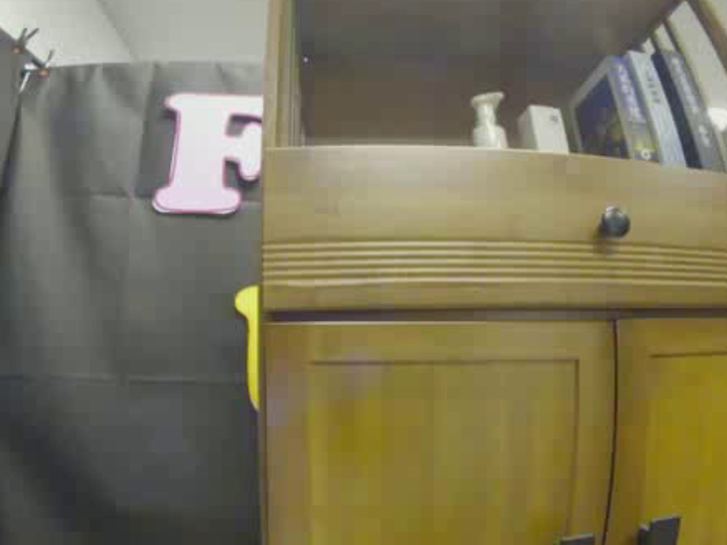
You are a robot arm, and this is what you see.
### Depth reading at the point at (509, 343) in cm?
34.7 centimetres

### Measure the point at (168, 502) to the point at (317, 159), straight line. Use cm.
77.2 centimetres

### Is the point at (519, 174) in excess of 26 centimetres from the lens? True or false?
True

### How far apart are the point at (509, 343) and the point at (649, 176) in real space, point to point in cm?
20.2 centimetres

### From the camera's point of view, is the point at (168, 502) more than 30 centimetres away? True or false?
True

### From this vantage point, how far off is the point at (649, 176) in cm?
38.2 centimetres

